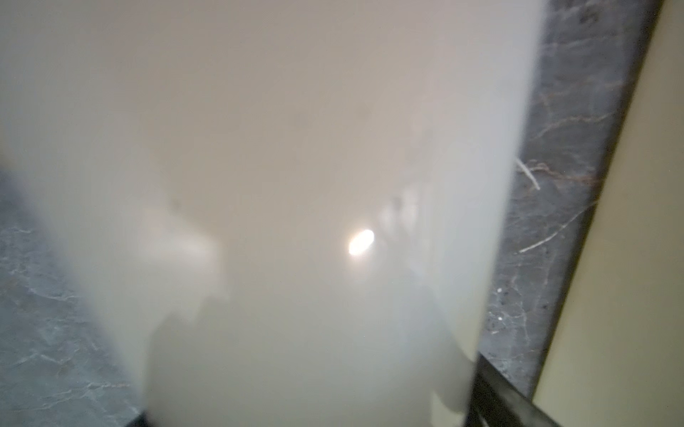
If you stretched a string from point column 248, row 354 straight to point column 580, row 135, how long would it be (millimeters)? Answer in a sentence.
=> A string stretched from point column 248, row 354 to point column 580, row 135 would measure 144 millimetres.
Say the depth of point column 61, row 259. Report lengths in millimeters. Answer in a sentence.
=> Point column 61, row 259 has a depth from the camera of 98 millimetres.
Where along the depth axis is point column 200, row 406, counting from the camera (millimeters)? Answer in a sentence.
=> Along the camera's viewing axis, point column 200, row 406 is 64 millimetres out.
